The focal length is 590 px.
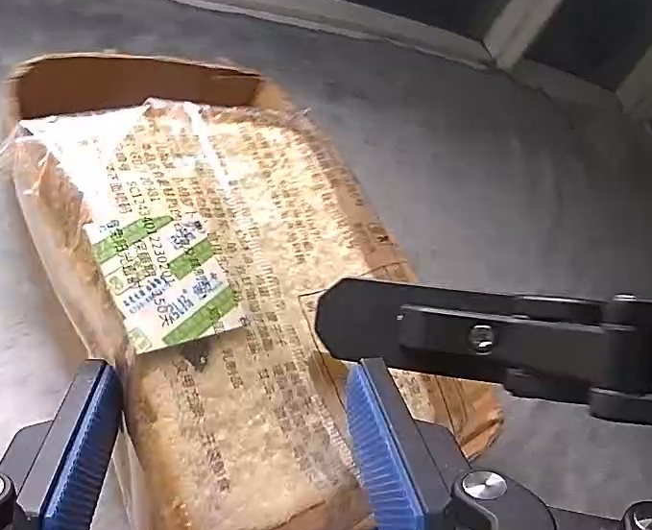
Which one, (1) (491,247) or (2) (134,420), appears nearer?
(2) (134,420)

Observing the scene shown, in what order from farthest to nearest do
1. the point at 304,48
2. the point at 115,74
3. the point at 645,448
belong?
1. the point at 304,48
2. the point at 645,448
3. the point at 115,74

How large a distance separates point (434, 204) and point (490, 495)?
43.6 centimetres

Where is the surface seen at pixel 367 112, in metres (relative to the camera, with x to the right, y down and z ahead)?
(0.041, -0.143, 0.550)

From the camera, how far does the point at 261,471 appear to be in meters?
0.11

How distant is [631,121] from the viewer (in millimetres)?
1357

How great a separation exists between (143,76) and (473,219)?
0.33m

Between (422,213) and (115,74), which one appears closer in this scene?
(115,74)

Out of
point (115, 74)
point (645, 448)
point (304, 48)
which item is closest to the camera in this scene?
point (115, 74)

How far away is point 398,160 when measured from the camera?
0.52 meters

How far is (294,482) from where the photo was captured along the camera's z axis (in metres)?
0.11

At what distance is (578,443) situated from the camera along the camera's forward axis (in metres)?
0.40

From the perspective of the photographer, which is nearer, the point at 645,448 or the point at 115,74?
the point at 115,74

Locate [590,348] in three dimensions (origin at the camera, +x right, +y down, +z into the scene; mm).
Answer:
(42, 14, 87)

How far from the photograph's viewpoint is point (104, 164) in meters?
0.12

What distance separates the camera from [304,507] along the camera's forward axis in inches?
4.47

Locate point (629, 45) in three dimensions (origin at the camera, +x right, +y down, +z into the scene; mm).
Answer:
(734, -490, 1197)

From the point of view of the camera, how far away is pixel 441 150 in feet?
1.90

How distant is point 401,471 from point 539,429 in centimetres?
33.6

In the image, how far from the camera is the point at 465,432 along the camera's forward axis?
11.22 inches

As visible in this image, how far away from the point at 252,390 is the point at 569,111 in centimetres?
103.4

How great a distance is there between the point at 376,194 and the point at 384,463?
380 mm

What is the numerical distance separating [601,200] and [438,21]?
34.9cm
